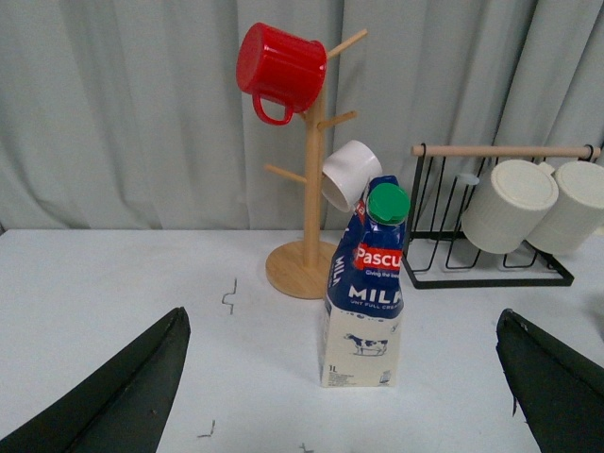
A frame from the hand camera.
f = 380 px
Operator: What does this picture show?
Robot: It shows a milk carton on a white table in front of a wooden mug tree and a black rack with white cups, seen from between two dark gripper fingers.
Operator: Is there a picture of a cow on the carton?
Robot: Yes, a cow is printed on its lower white part.
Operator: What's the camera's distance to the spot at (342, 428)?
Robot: 13.6 inches
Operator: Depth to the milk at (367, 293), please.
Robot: 12.1 inches
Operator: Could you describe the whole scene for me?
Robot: A white table stands in front of a pale grey curtain, with a carton of milk near the middle. Behind the carton is a wooden mug tree holding a red mug and a white one, and to the right a black wire rack with a wooden rail has white cups on it. Two dark gripper fingers reach in from the lower corners.
